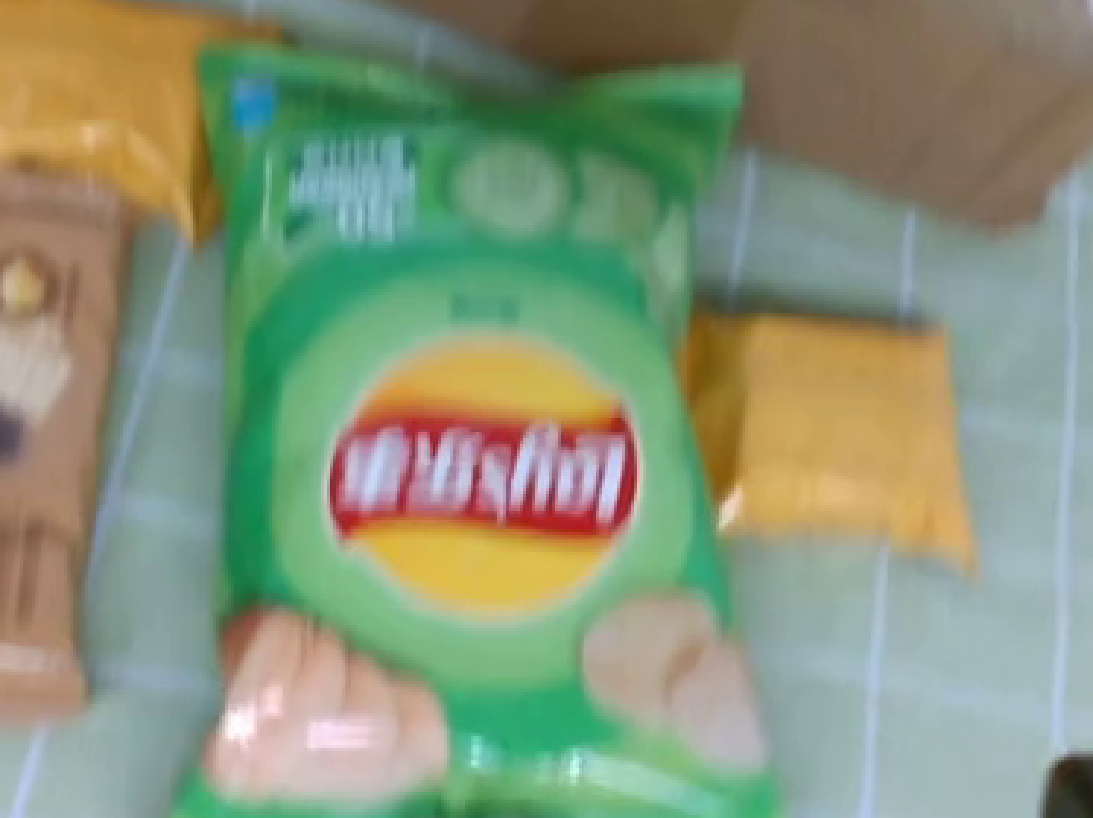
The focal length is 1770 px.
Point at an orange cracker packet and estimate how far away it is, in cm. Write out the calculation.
Position in the image: (825, 416)
Endpoints: (822, 531), (845, 322)
Size in the image = √((845 − 822)² + (531 − 322)²) = 210 px
Physical size ≈ 5.4 cm
Depth = focal length × physical size / size in the image = 1770 × 5.4 / 210 = 45.5 cm
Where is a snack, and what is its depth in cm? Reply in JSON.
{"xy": [480, 626], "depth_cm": 37.0}
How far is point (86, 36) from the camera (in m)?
0.440
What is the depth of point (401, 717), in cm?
36.4
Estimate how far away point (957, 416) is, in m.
0.471
